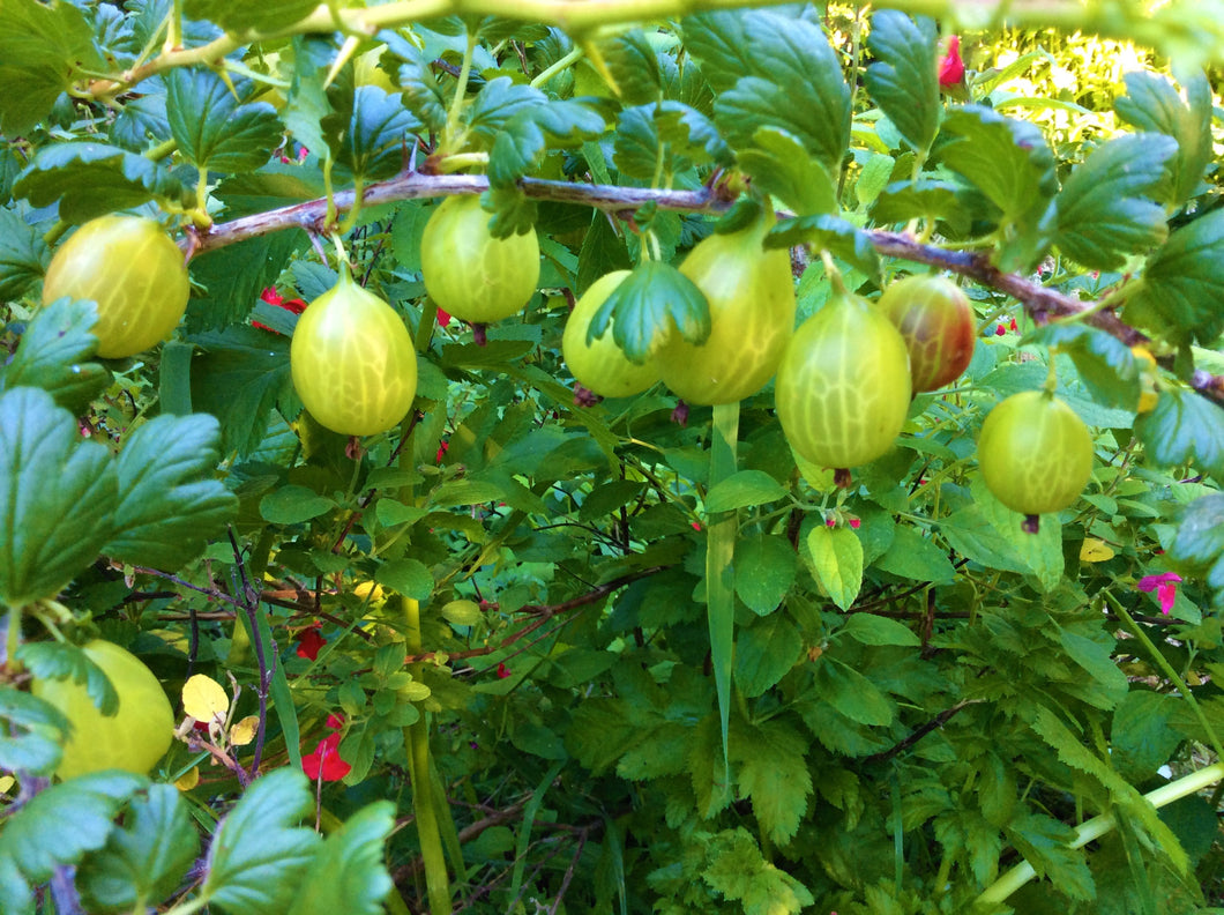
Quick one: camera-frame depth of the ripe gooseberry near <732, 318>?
Roughly 14.3cm.
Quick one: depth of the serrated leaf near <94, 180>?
Roughly 15.7cm.
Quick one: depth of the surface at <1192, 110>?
Roughly 14.8cm.
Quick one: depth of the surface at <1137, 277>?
Roughly 14.6cm.
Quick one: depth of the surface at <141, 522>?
Roughly 14.0cm.
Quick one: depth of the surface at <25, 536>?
Roughly 12.6cm.
